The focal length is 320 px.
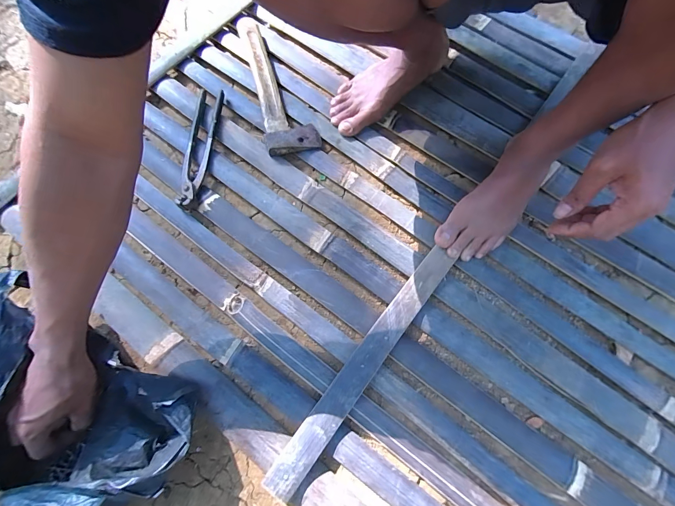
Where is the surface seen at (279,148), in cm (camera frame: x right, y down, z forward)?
(-9.2, -16.7, 50.4)

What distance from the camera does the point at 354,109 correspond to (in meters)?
0.534

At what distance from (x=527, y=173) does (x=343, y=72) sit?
0.369 meters

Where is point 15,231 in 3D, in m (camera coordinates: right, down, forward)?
(-0.492, -0.033, 0.484)

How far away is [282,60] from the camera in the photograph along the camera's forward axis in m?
0.591

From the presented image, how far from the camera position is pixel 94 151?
252 millimetres

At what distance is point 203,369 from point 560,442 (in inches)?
18.80

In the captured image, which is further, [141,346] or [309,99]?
[309,99]

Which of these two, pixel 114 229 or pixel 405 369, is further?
pixel 405 369

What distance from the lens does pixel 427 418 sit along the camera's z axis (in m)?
0.407

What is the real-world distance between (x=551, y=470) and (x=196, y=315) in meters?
0.493

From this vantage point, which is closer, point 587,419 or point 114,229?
point 114,229

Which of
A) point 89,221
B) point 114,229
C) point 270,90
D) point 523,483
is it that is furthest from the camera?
point 270,90

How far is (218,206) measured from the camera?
49.7 cm

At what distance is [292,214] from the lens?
0.485 metres

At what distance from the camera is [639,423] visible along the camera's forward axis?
0.402m

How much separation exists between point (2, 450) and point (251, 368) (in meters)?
0.270

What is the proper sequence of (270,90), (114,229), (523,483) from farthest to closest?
(270,90) → (523,483) → (114,229)

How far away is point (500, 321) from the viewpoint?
0.443 m

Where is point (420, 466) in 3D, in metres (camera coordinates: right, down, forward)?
(0.101, 0.262, 0.389)

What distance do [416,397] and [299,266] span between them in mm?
241

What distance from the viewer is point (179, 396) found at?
382 mm

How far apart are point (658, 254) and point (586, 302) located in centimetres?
14.8
